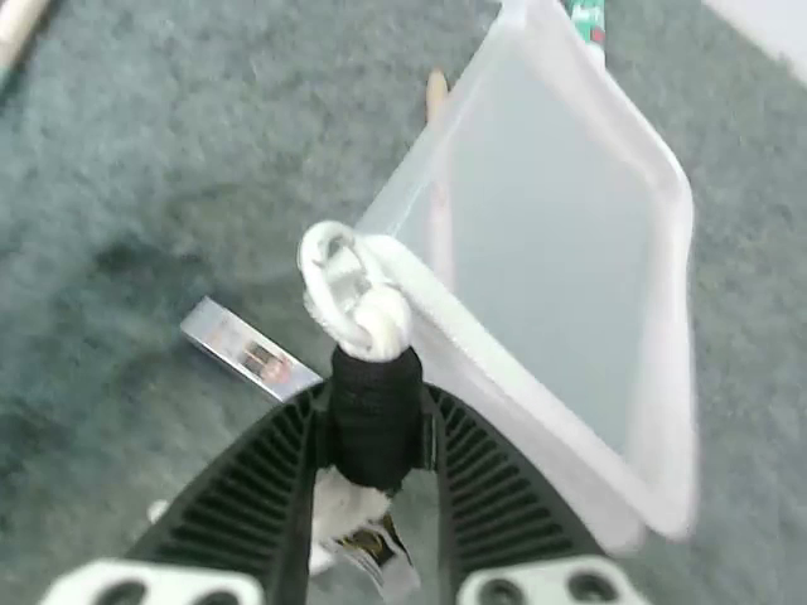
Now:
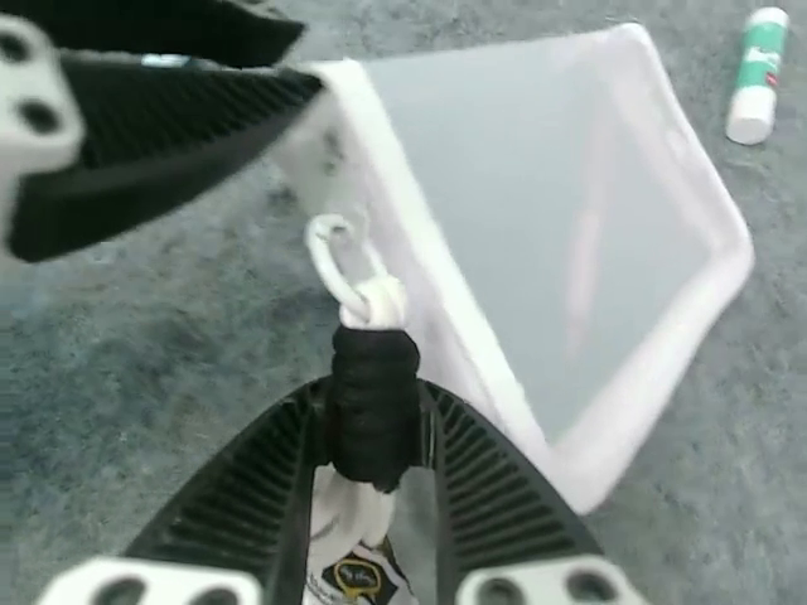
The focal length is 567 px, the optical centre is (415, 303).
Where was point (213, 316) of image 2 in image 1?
[59, 399]
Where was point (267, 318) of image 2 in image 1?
[119, 388]
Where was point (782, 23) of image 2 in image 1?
out of view
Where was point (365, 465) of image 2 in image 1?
moved
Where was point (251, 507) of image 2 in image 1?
on the gripper
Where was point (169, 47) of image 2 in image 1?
out of view
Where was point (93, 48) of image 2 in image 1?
out of view
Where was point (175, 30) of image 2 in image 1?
out of view
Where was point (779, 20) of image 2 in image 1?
out of view
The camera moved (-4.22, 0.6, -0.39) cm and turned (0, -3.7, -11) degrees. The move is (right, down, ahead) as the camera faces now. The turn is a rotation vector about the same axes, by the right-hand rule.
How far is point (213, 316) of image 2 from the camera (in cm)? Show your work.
Same point in image 1: (59, 399)
Lens distortion: small
Corrected for the turn = (59, 399) rotated by (0, 3.7, 11) degrees = (97, 332)
Parallax in x = 97 - 213 = -116 px
Pixels from centre = 97 - 415 = -318 px
Depth = (focal length × move right - pixels from centre × move ahead) / parallax = (567 × (-4.22) - (-318) × (-0.39)) / (-116) = (-2392.74 - 124.02) / (-116) = -2516.76 / (-116) = 21.7 cm
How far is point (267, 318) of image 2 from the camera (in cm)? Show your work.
Same point in image 1: (119, 388)
Lens distortion: small
Corrected for the turn = (119, 388) rotated by (0, 3.7, 11) degrees = (154, 333)
Parallax in x = 154 - 267 = -113 px
Pixels from centre = 154 - 415 = -261 px
Depth = (focal length × move right - pixels from centre × move ahead) / parallax = (567 × (-4.22) - (-261) × (-0.39)) / (-113) = (-2392.74 - 101.79) / (-113) = -2494.53 / (-113) = 22.1 cm
